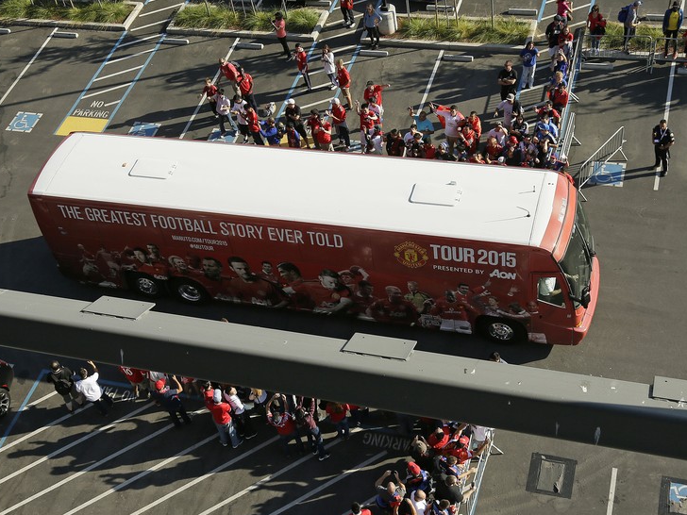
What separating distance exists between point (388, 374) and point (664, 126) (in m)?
20.4

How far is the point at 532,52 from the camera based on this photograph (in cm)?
2585

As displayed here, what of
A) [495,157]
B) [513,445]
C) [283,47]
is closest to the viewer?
[513,445]

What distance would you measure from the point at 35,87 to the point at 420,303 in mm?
17913

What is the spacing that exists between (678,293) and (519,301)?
180 inches

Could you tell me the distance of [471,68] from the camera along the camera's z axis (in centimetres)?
2790

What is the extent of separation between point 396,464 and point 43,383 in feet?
29.5

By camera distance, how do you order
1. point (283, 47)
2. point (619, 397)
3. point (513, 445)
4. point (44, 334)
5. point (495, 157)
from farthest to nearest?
point (283, 47) > point (495, 157) > point (513, 445) > point (44, 334) > point (619, 397)

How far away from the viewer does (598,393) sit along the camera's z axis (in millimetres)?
3845

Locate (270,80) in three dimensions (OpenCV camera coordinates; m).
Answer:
(-2.48, -6.01, 28.62)

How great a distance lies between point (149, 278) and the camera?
2150cm

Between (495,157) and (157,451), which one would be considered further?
(495,157)

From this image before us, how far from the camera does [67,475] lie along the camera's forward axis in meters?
18.6

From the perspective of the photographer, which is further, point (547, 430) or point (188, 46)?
point (188, 46)

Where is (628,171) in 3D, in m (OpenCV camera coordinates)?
(7.96, -2.42, 23.63)

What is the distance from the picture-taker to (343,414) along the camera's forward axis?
17.9 metres

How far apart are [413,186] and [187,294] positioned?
682cm

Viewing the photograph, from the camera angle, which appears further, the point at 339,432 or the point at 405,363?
the point at 339,432

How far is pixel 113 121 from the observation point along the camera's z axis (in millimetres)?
27956

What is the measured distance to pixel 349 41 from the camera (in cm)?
2968

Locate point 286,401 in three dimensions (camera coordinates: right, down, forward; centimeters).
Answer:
(-119, 300, 1752)

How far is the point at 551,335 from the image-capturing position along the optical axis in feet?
63.2

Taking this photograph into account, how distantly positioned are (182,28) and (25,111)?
6.50 meters
